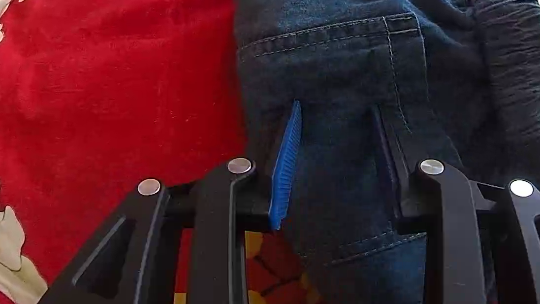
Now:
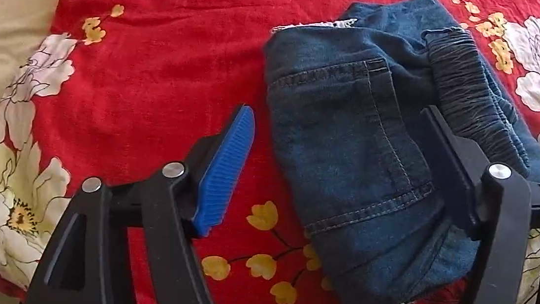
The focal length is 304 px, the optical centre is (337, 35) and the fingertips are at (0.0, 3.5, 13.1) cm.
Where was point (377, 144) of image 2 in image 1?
[397, 140]
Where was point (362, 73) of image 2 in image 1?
[380, 36]
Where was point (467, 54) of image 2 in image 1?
[531, 19]
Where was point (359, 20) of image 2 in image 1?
out of view
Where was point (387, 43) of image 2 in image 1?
out of view
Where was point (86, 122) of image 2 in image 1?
[12, 107]
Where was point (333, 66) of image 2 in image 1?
[336, 24]
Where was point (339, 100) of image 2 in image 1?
[345, 80]
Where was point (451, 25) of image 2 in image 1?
out of view
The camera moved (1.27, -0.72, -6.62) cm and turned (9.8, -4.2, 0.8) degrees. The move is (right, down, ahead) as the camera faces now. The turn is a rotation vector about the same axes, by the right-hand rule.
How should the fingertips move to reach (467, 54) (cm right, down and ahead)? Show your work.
Same point in image 1: (531, 19)
Lens distortion: too large to triangulate
Depth by eye: about 17.7 cm
Right of the camera: about 8.1 cm
Down from the camera: about 1.2 cm
From the fingertips = (right, down, depth) - fingertips = (8.1, 1.2, 17.7) - (0.0, 3.5, 13.1) = (8.1, -2.3, 4.6) cm
Between the fingers? no
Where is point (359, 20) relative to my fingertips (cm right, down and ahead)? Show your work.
Same point in image 1: out of view, so can't triangulate
Depth by eye: about 24.8 cm
Right of the camera = (x - centre x) * depth / focal length = (359 - 337) * 24.8 / 304 = 1.8 cm
Down from the camera = (y - centre y) * depth / focal length = (20 - 35) * 24.8 / 304 = -1.2 cm
From the fingertips = (right, down, depth) - fingertips = (1.8, -1.2, 24.8) - (0.0, 3.5, 13.1) = (1.8, -4.7, 11.7) cm
Between the fingers? no
